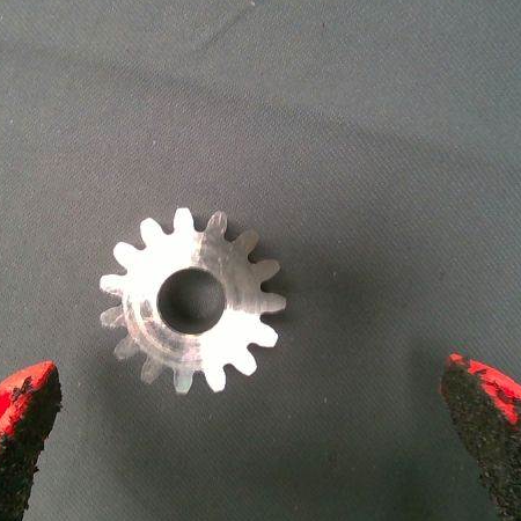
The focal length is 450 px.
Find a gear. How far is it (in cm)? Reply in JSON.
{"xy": [186, 249], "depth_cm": 10.6}
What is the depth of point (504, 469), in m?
0.08
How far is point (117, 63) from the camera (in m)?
0.12
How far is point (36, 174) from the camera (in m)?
0.12
